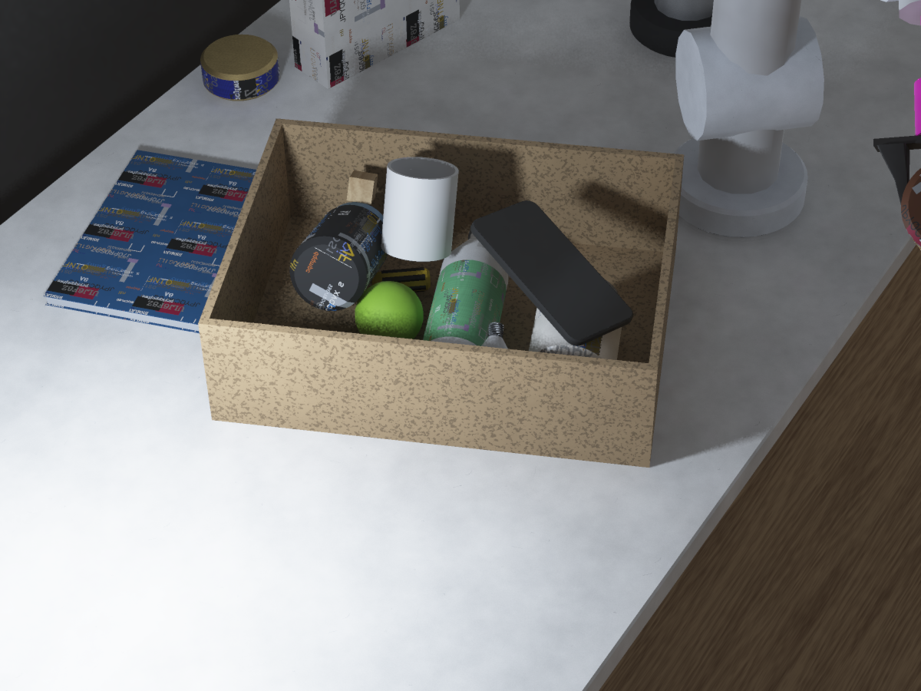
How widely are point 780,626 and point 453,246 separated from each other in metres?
1.022

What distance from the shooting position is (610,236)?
1.926m

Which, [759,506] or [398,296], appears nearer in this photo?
[398,296]

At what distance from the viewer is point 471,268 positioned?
181.4cm

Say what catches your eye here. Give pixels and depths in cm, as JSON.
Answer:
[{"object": "jar", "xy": [339, 257], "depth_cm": 177.4}, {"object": "book", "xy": [155, 242], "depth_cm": 193.4}]

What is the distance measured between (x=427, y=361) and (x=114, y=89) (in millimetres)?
766

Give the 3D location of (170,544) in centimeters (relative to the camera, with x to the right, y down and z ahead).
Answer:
(-24.8, 17.1, 166.1)

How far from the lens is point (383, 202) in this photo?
194.3cm

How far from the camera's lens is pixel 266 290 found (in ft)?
6.210

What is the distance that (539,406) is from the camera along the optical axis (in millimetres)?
1690

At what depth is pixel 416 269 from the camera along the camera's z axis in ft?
6.162

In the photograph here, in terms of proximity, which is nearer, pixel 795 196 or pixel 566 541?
pixel 566 541

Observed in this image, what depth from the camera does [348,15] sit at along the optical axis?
2.099 metres

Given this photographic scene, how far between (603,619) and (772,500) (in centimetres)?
132.9

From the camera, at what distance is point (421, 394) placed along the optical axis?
5.585 ft

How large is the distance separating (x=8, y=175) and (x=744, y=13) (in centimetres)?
85.3

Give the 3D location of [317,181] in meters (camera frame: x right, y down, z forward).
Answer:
(-0.143, -0.164, 1.938)

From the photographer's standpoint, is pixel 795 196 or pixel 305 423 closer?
pixel 305 423
